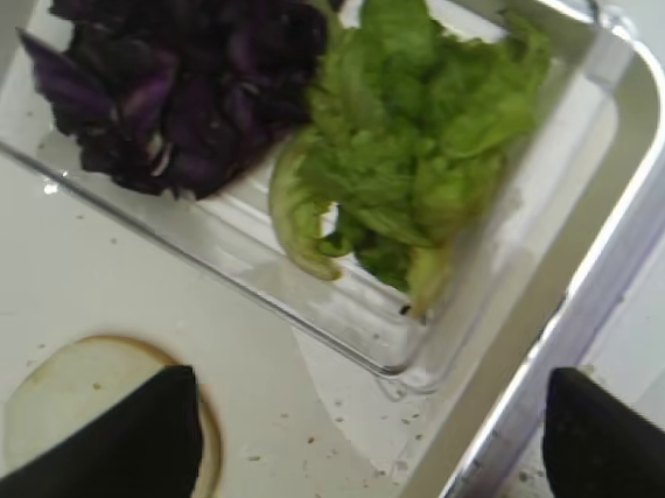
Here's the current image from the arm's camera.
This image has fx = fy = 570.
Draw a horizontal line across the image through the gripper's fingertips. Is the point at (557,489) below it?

yes

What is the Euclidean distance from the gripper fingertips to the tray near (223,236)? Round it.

14 centimeters

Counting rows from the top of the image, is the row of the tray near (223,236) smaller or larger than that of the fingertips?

smaller

